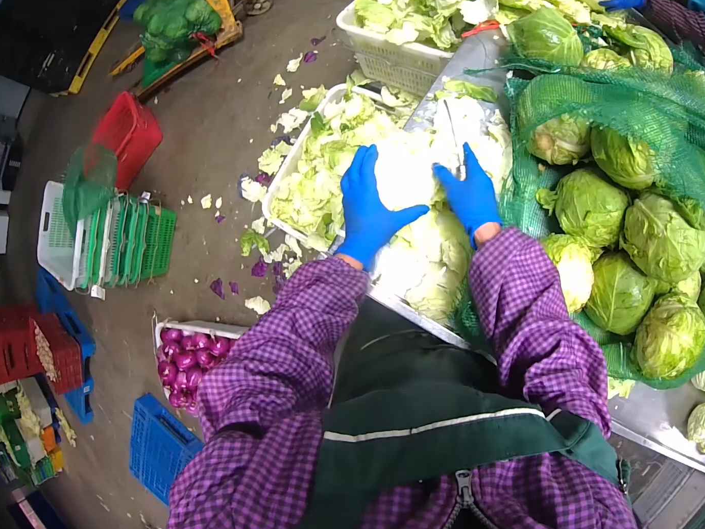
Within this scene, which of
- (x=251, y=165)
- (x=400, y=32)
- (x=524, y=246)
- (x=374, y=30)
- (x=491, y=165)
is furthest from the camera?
(x=251, y=165)

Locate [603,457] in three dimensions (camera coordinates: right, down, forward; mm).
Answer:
(189, 155, 149)

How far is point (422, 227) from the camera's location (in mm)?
528

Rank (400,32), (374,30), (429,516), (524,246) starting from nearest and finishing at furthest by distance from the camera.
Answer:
(429,516) → (524,246) → (400,32) → (374,30)

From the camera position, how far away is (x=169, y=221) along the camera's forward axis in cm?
150.1

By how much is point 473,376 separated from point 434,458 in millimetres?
218

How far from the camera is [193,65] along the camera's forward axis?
147.5 centimetres

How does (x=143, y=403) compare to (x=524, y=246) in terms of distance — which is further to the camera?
(x=143, y=403)

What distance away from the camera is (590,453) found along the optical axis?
155 millimetres

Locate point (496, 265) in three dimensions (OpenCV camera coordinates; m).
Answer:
(0.169, 0.001, 0.343)

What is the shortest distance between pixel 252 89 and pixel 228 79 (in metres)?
0.215

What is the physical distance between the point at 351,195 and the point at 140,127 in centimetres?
156.8

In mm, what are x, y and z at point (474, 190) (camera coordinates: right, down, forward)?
(169, -105, 406)

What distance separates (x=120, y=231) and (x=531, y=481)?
1.557 meters

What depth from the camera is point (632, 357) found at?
1.155 feet

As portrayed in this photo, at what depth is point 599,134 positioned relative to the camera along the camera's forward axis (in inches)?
12.51

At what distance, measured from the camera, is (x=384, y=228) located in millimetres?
453

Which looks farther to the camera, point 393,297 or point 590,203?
point 393,297

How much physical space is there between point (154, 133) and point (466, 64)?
166.7 cm

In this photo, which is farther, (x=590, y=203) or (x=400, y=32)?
(x=400, y=32)

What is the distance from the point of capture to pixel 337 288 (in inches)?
15.93

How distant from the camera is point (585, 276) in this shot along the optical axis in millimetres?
379

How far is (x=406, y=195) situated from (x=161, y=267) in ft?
5.170
